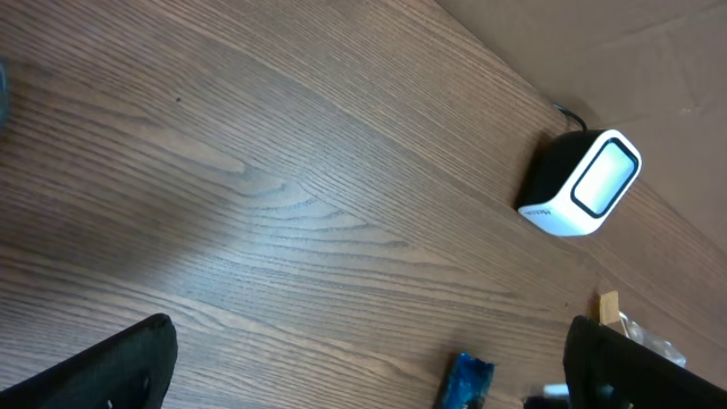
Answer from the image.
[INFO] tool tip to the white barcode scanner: 41.1 centimeters.
